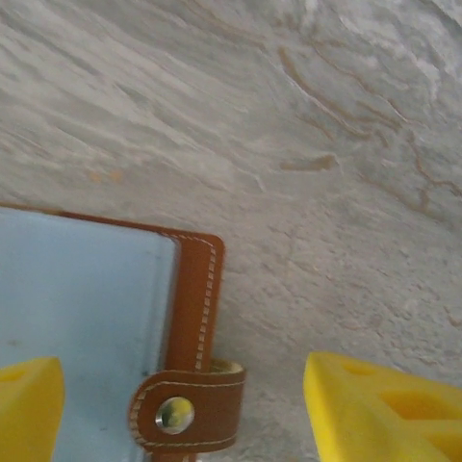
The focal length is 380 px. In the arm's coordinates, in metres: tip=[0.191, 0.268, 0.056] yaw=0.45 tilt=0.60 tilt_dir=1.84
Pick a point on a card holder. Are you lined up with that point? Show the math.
Card holder: pixel (208, 382)
Where the gripper would land if lowered vertically: (179, 365)
Error right in the image ≈ 0.008 m
Error up in the image ≈ -0.005 m
Image right, in the arm's axes = (cos(yaw), sin(yaw)) = (cos(0.45), sin(0.45)) = (0.900, 0.435)
Image up, in the arm's axes = (-sin(yaw), cos(yaw)) = (-0.435, 0.900)
Move = error right × image right + error up × image up = 0.008 × (0.900, 0.435) + (-0.005) × (-0.435, 0.900) = (0.009, -0.001) m
Goal = tip + move = (0.191, 0.268) + (0.009, -0.001) = (0.200, 0.267) m
Distance to move = √(0.009² + (-0.001)²) = 0.009 m
Lined up (within 0.02 m)? 0.009 < 0.02, so yes
